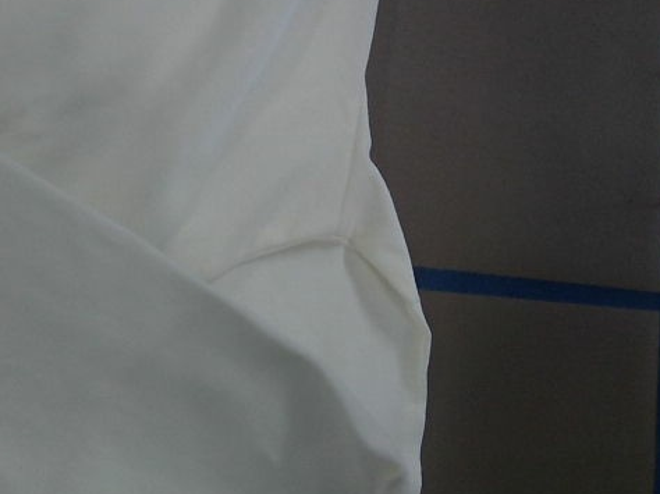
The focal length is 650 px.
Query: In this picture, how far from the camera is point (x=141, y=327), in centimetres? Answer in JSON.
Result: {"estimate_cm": 20.6}
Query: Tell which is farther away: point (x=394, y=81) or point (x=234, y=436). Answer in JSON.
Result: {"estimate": "point (x=394, y=81)"}
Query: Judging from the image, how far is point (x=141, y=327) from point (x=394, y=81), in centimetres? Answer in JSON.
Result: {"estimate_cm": 15.1}
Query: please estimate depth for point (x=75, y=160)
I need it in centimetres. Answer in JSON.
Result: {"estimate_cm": 21.7}
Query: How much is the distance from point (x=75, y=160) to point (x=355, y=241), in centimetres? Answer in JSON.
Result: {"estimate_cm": 10.8}
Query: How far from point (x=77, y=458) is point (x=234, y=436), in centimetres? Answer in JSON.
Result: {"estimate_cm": 4.9}
